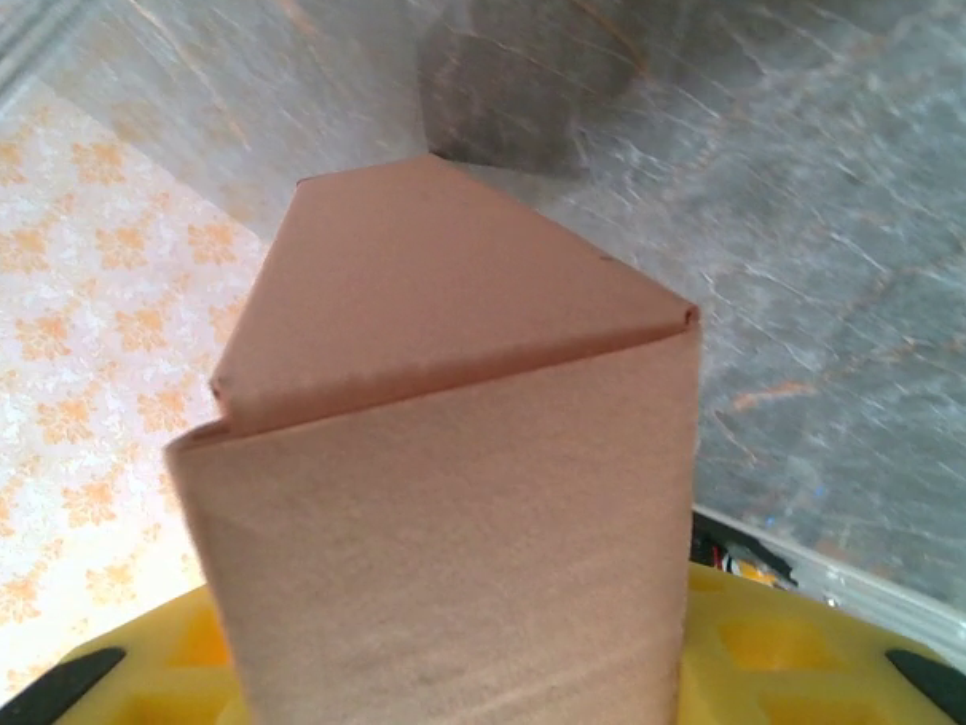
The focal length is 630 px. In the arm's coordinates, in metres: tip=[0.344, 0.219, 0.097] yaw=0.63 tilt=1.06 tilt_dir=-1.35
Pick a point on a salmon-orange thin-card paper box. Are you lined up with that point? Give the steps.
Salmon-orange thin-card paper box: at (435, 493)
Spot straight below the gripper: (770, 178)
Gap right in the image ≈ -0.012 m
Gap up in the image ≈ 0.043 m, ignoring height (the point only appears below the landing spot because of the viewpoint)
Image right, in the arm's axes = (cos(yaw), sin(yaw)) = (cos(0.63), sin(0.63)) = (0.808, 0.589)
Image up, in the arm's axes = (-sin(yaw), cos(yaw)) = (-0.589, 0.808)
Move = gap right × image right + gap up × image up = -0.012 × (0.808, 0.589) + 0.043 × (-0.589, 0.808) = (-0.035, 0.028) m
Target = tip + move = (0.344, 0.219) + (-0.035, 0.028) = (0.309, 0.247) m
Length of the move = √((-0.035)² + 0.028²) = 0.045 m
Lined up (within 0.02 m)? 0.045 ≥ 0.02, so no
